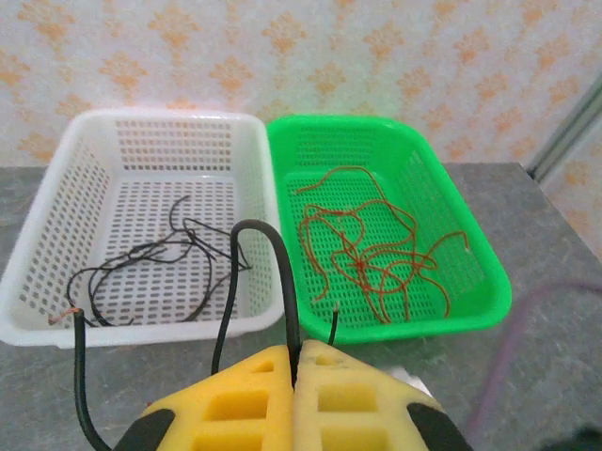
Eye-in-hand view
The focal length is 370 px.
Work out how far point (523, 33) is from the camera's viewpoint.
54.6 cm
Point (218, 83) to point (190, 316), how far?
32.6 cm
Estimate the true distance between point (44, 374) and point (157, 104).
37.2 cm
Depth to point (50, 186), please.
41.8 cm
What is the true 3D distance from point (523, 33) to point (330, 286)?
47.3 cm
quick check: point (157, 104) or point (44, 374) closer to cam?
point (44, 374)
